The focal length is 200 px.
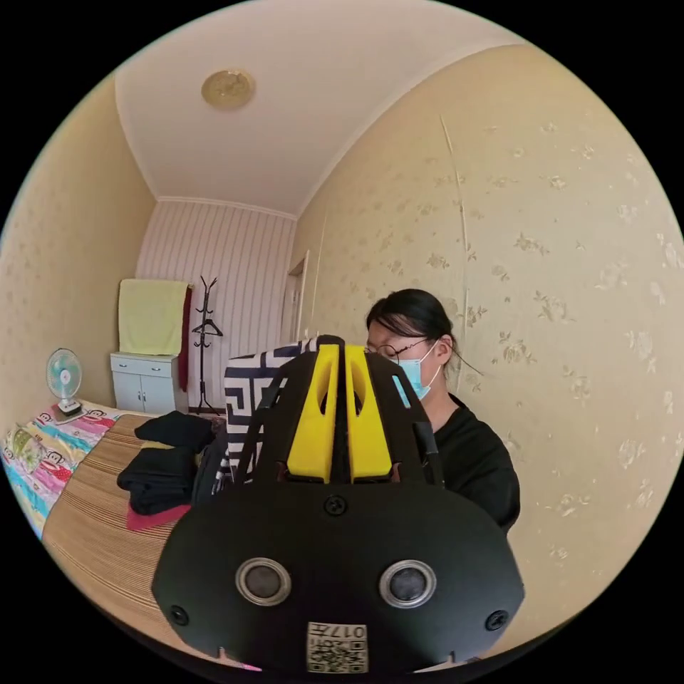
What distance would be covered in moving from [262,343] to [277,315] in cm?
49.6

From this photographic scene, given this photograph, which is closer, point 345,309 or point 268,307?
point 345,309

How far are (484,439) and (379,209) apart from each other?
1.267 meters

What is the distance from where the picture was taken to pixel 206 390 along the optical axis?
2578 mm

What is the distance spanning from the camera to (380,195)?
1.039 meters

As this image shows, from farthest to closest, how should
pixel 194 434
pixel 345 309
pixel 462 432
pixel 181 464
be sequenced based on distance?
pixel 345 309
pixel 194 434
pixel 181 464
pixel 462 432

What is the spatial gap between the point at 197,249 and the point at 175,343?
1407mm

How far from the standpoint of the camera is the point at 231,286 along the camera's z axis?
8.646 ft

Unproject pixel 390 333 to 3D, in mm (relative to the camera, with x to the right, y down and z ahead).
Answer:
(101, -33, 442)

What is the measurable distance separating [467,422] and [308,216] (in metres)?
3.026

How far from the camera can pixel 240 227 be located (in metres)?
2.563

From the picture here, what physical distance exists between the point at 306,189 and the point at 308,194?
108mm

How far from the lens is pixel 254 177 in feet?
6.214

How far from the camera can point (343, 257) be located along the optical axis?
1.430 meters

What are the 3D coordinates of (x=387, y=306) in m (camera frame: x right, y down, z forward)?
(0.097, -0.095, 0.446)

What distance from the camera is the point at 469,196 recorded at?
21.57 inches

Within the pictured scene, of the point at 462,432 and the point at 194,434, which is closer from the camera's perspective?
the point at 462,432

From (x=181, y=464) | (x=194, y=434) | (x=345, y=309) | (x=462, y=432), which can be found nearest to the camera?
(x=462, y=432)

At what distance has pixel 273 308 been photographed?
9.911 feet

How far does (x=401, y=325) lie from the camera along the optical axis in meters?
0.429

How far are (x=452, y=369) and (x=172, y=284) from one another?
3.070 m

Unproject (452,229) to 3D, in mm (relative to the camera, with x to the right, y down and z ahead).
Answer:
(413, -463, 636)

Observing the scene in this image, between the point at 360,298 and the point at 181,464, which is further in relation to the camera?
the point at 360,298
